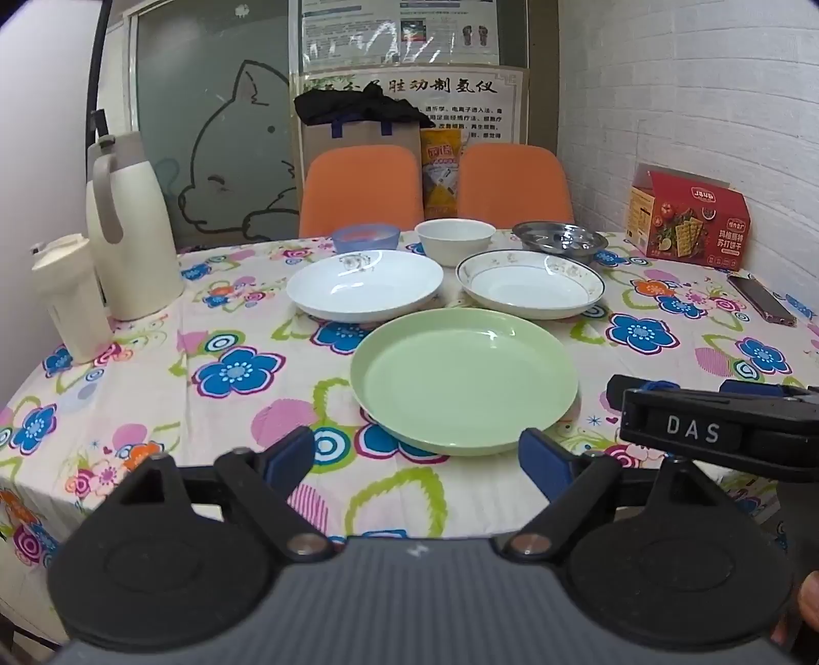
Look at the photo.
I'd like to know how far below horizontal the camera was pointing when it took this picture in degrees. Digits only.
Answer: 31
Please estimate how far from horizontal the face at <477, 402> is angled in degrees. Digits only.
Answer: 1
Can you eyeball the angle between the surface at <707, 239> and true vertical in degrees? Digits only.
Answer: 1
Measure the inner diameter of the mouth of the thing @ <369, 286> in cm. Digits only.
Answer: 16.7
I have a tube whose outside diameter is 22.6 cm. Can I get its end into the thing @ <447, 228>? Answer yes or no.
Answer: no
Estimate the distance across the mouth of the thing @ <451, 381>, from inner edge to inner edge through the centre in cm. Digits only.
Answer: 16.9
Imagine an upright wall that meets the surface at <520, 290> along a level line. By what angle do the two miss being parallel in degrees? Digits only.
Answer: 89
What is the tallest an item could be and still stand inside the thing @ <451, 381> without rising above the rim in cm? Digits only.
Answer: 1.6
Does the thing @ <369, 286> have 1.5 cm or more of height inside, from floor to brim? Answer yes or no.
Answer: yes
